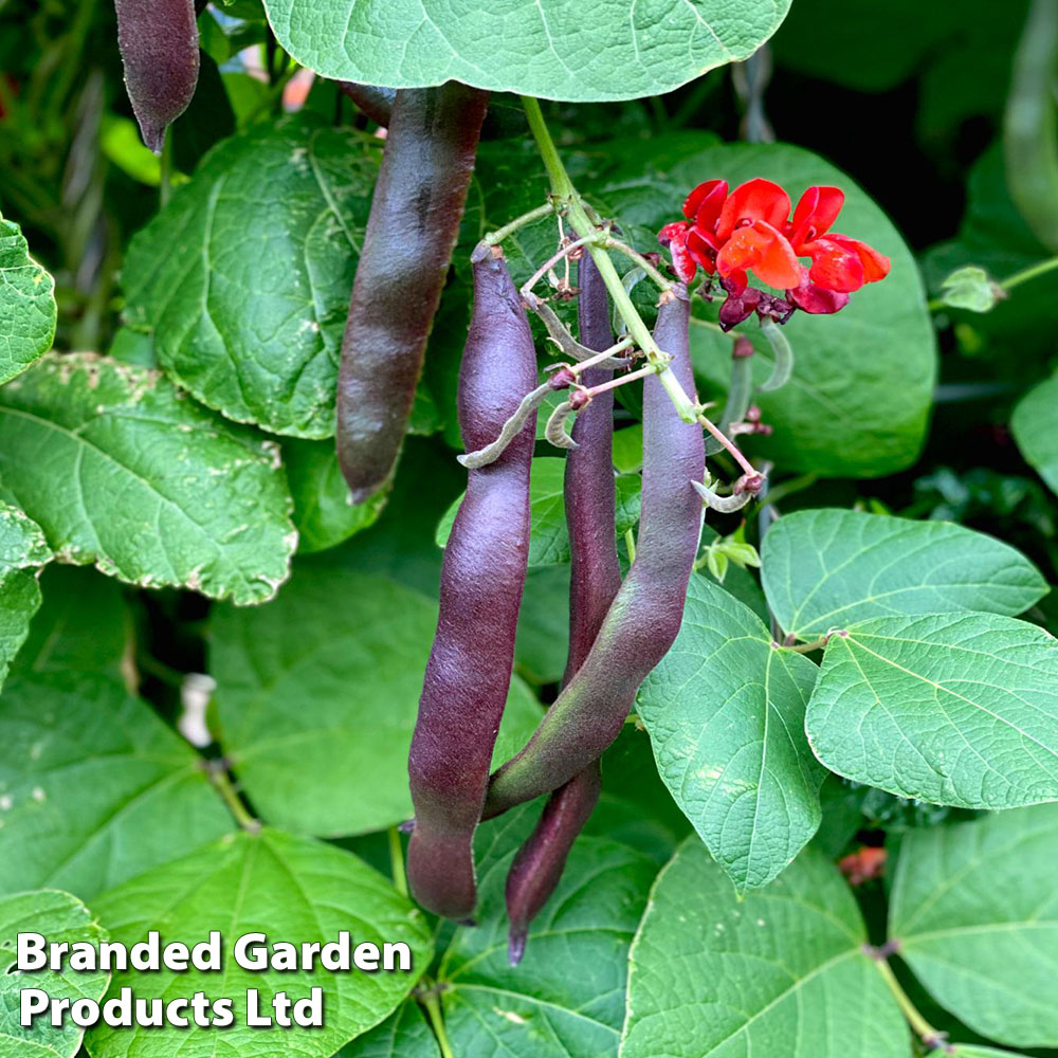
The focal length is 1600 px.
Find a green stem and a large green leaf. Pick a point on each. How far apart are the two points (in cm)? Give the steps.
Green stem: pixel (604, 260), depth ≈ 40.5 cm
Large green leaf: pixel (330, 699), depth ≈ 57.6 cm
Offset in the image plane ≈ 15.8 cm
Depth offset = 57.6 − 40.5 = 17.1 cm
Distance = √(offset in the image plane² + depth offset²) = √(15.8² + 17.1²) = 23.3 cm
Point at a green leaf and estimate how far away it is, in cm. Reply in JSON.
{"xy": [839, 350], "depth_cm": 54.3}
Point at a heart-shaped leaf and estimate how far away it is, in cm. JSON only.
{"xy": [258, 272], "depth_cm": 49.0}
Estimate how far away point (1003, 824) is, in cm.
54.8
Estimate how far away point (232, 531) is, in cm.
48.9
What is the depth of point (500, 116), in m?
0.47
